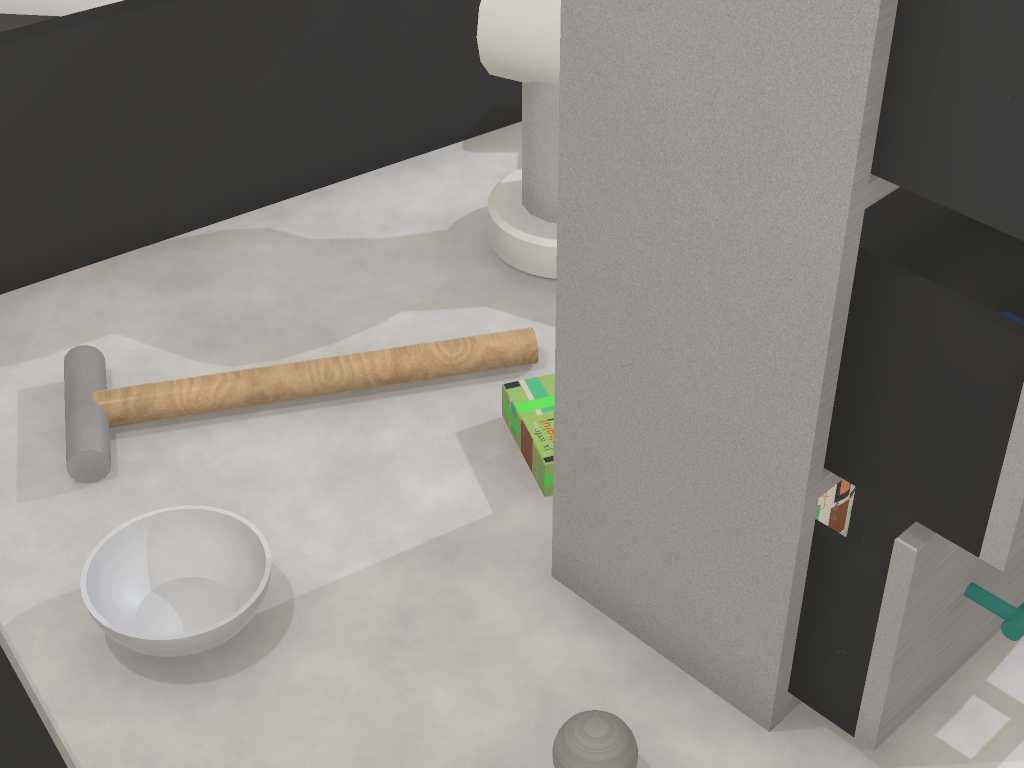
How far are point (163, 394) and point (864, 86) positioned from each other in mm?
561

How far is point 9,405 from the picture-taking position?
40.58 inches

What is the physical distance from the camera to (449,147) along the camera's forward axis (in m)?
1.294

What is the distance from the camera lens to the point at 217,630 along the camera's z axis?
2.708 ft

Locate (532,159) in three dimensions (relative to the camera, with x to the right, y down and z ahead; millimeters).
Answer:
(15, -161, 1117)

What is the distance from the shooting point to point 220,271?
1153 mm

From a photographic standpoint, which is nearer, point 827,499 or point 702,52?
point 702,52

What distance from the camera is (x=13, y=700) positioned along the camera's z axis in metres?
1.346

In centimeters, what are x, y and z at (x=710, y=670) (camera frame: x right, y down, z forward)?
(10.6, 15.2, 83.0)

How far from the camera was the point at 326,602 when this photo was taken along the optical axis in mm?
890

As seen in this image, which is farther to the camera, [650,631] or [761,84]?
[650,631]

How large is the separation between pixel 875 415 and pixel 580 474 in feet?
0.651

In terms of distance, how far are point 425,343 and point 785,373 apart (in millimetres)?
399

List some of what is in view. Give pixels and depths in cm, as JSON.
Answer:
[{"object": "bowl", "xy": [177, 579], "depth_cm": 89.9}]

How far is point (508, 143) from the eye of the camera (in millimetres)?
1299

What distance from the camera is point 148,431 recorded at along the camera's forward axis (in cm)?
100.9

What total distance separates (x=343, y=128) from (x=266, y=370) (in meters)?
0.285

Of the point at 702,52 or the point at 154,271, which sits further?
the point at 154,271
